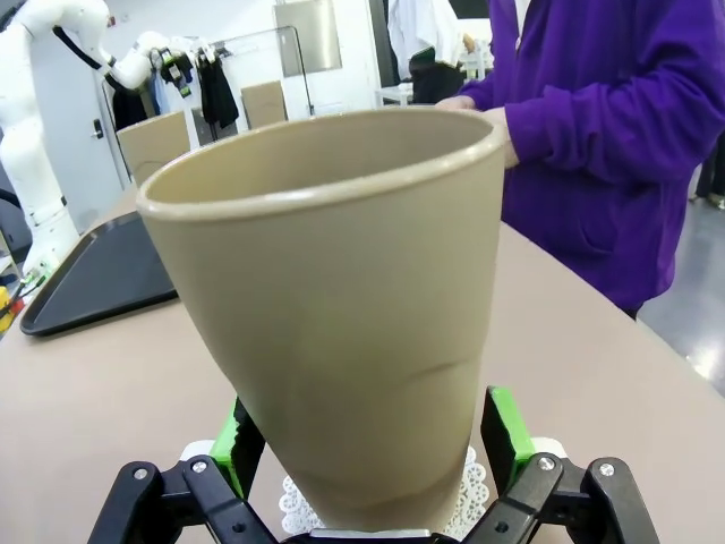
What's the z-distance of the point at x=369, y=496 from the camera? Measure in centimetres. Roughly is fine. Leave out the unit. 10
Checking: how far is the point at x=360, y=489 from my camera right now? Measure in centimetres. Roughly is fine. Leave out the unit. 10
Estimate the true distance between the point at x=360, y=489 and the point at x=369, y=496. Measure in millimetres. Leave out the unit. 5
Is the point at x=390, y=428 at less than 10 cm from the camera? yes
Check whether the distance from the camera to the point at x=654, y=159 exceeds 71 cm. no
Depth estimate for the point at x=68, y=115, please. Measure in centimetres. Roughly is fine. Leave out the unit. 304
